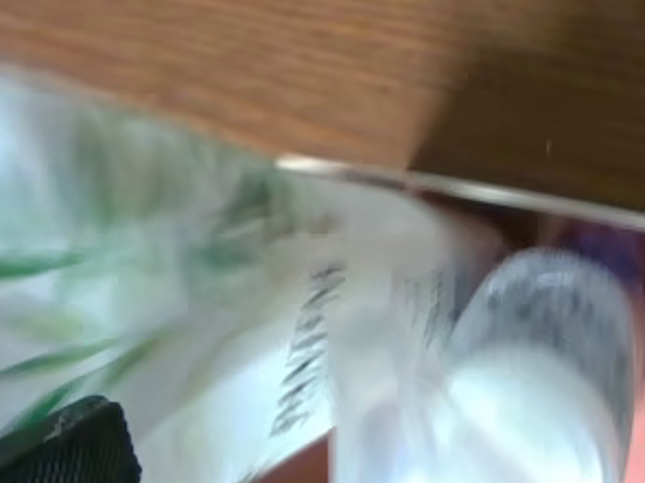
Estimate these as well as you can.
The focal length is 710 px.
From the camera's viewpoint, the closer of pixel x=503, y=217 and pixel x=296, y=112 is pixel x=503, y=217.
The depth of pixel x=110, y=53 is 34 cm.
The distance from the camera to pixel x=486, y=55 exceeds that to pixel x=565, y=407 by 12 cm.
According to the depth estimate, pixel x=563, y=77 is 24 cm from the camera.
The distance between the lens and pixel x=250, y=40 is 30 cm.
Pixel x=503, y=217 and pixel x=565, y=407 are 13 cm apart.
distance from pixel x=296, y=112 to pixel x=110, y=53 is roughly 10 cm
